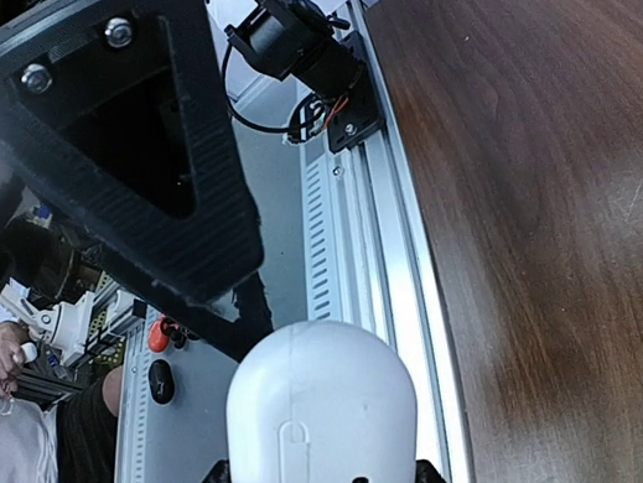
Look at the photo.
**Can you tell me which is farther away, point 151,436 or point 534,48?**
point 151,436

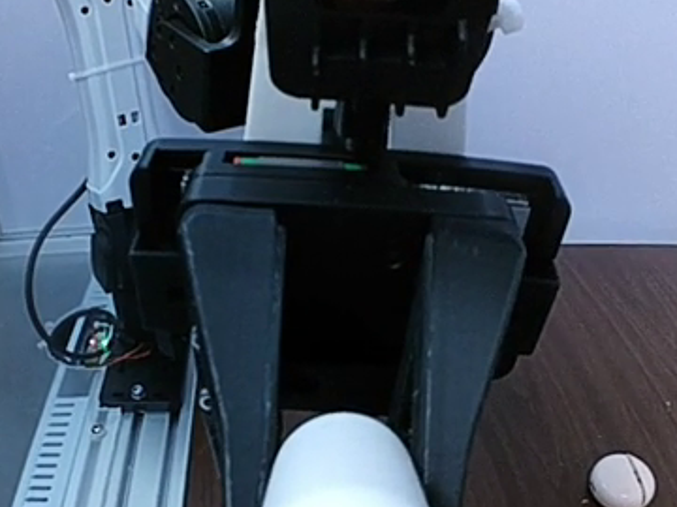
**Can you tell me which is farther away, point 335,14 or point 17,331?**
point 17,331

